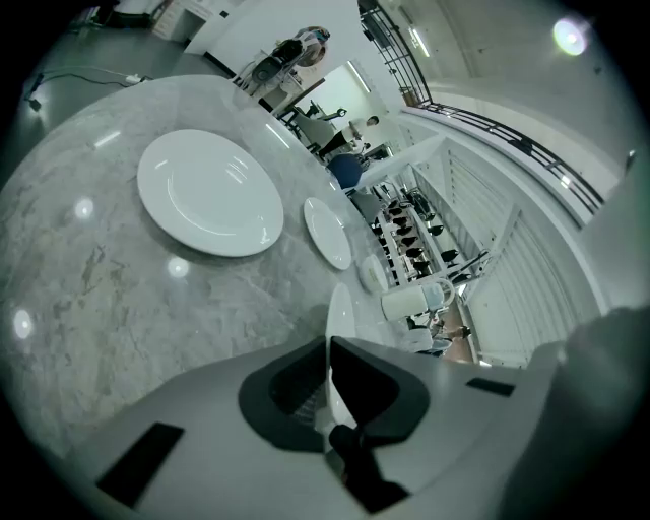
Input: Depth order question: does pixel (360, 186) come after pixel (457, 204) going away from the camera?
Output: no
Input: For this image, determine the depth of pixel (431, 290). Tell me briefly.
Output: The z-distance from the camera to pixel (431, 290) is 0.377 m.
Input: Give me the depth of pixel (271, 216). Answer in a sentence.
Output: The distance between the camera and pixel (271, 216) comes out to 0.166 m.
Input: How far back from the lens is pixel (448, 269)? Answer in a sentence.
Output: From the viewpoint of this photo, pixel (448, 269) is 1.179 m away.
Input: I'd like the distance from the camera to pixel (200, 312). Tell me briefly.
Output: In camera coordinates, pixel (200, 312) has a depth of 0.083 m.
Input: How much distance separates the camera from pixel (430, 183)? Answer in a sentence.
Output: Seen from the camera, pixel (430, 183) lies at a depth of 1.678 m.
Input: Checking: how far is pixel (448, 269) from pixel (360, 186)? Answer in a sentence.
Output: In the real scene, pixel (448, 269) and pixel (360, 186) are separated by 1.917 m, point to point.
